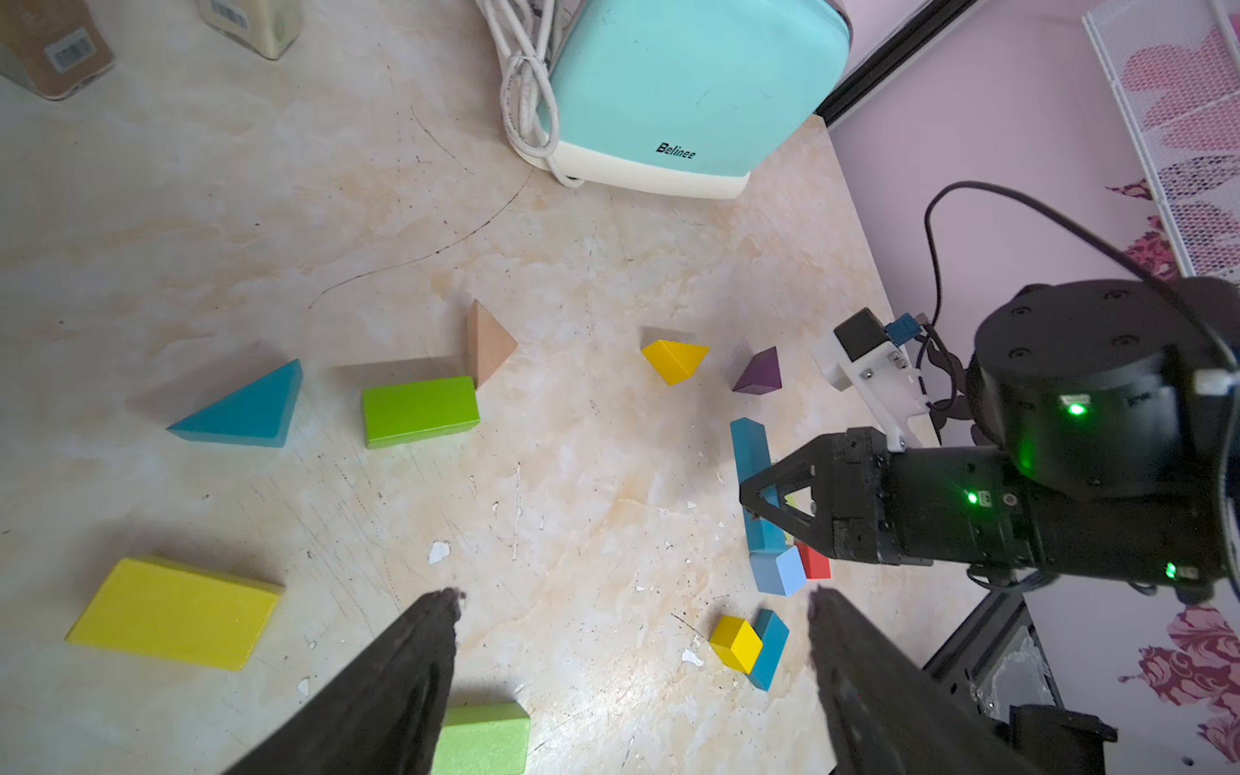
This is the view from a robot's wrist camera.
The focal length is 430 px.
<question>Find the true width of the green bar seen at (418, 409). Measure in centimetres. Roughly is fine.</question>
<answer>It's about 3 cm across.</answer>
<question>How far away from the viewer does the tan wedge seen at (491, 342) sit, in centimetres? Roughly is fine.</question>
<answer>Somewhere near 28 cm.</answer>
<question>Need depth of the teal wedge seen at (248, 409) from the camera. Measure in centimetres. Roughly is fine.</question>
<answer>It's about 21 cm away.</answer>
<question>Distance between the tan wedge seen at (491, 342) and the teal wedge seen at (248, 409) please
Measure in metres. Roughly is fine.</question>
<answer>My estimate is 0.13 m.</answer>
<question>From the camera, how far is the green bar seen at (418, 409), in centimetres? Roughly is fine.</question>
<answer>Somewhere near 25 cm.</answer>
